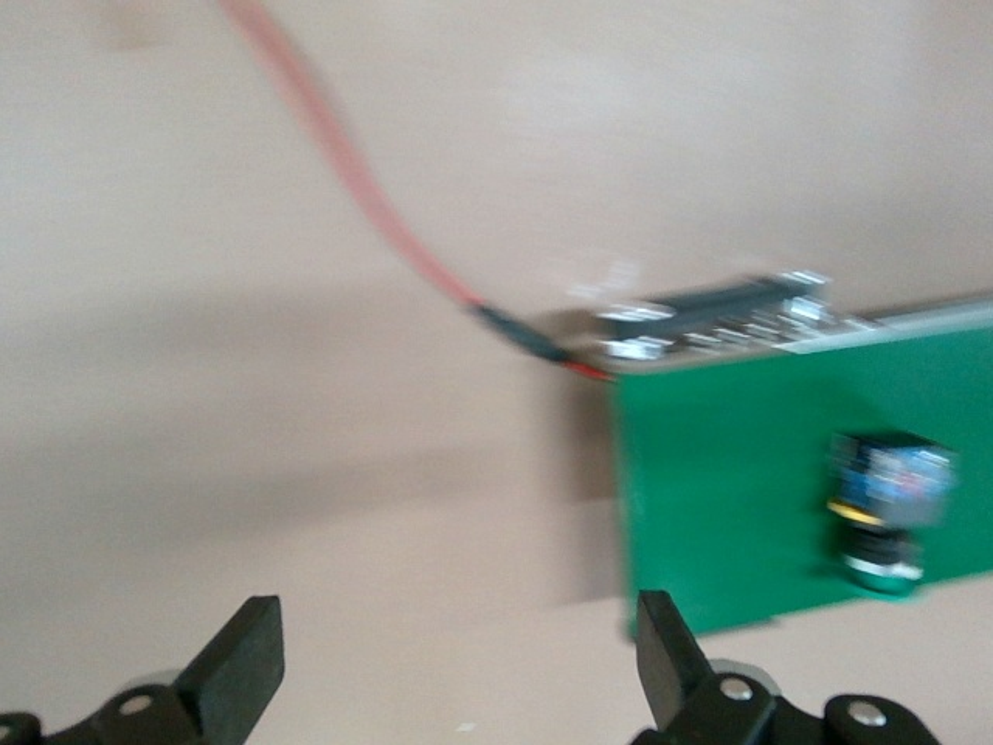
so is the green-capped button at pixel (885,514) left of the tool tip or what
nope
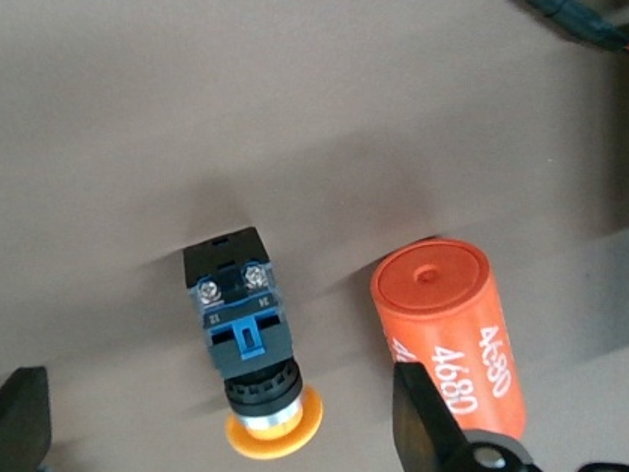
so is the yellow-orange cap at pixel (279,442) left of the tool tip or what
nope
